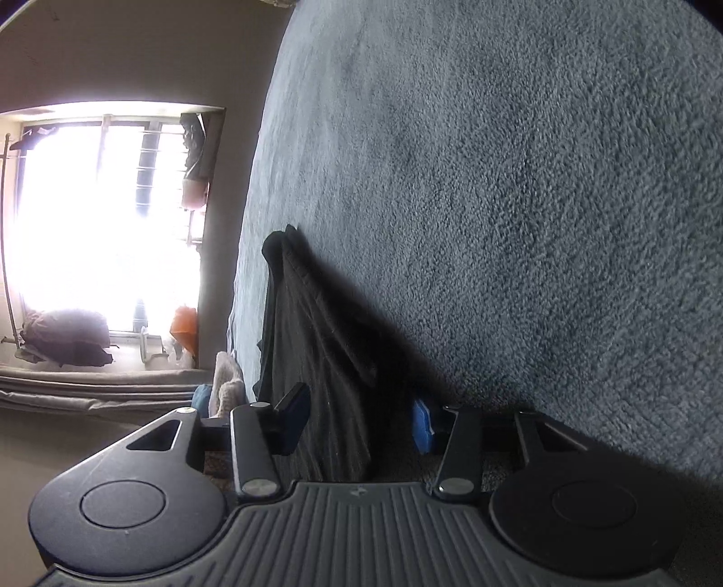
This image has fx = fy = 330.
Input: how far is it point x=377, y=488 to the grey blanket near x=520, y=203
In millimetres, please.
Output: roughly 76 millimetres
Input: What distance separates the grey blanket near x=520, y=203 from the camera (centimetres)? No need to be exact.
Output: Roughly 8 centimetres from the viewpoint.
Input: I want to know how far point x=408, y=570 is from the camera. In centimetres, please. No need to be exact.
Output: Point x=408, y=570 sits about 4 centimetres away.
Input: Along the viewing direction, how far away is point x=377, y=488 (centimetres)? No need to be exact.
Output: Approximately 6 centimetres.
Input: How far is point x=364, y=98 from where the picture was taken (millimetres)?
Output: Depth: 165 millimetres.
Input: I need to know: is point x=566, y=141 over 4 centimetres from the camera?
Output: Yes.
